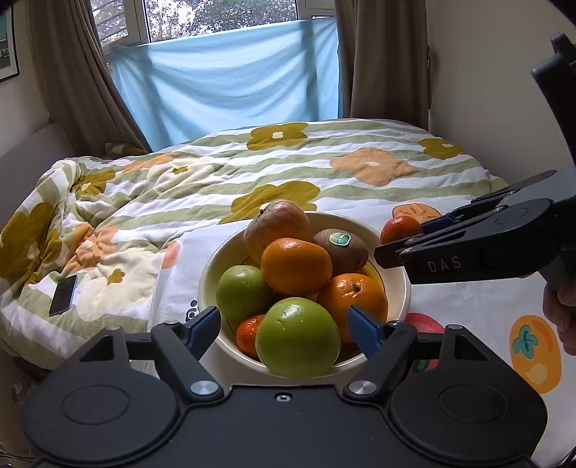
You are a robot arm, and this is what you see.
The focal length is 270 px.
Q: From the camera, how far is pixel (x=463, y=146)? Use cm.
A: Approximately 105.1 centimeters.
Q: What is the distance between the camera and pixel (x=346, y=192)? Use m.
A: Approximately 0.720 meters.
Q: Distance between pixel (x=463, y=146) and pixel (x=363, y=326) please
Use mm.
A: Approximately 1387 millimeters.
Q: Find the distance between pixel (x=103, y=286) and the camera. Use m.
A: Approximately 0.564 meters.
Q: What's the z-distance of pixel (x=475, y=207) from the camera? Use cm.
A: Approximately 16.1 centimeters.
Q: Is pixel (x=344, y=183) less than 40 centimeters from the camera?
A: No.
